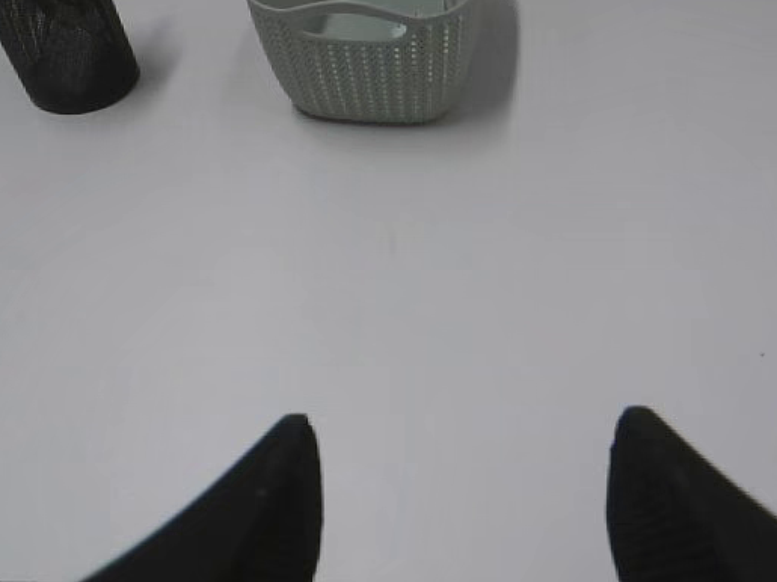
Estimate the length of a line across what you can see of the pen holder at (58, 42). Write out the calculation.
Actual size ≈ 7.6 cm
Edges: (9, 60), (118, 15)
Size in the image = sqrt((118 - 9)^2 + (60 - 15)^2) = 118 px
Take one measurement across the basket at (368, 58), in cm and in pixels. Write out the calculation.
Actual size ≈ 13.4 cm
Edges: (266, 52), (472, 52)
Size in the image = 472 - 266 = 206 px
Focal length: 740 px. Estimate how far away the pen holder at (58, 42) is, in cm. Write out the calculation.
Depth = focal length * actual size / size in the image = 740 * 7.6 / 118 = 47.7 cm
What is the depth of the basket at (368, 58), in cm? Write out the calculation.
Depth = focal length * actual size / size in the image = 740 * 13.4 / 206 = 48.1 cm
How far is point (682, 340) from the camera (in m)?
0.405
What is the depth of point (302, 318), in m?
0.411
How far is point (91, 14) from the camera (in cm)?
48.9
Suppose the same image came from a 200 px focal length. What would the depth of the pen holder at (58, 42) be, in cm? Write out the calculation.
Depth = focal length * actual size / size in the image = 200 * 7.6 / 118 = 12.9 cm
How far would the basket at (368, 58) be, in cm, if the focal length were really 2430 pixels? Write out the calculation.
Depth = focal length * actual size / size in the image = 2430 * 13.4 / 206 = 158.1 cm
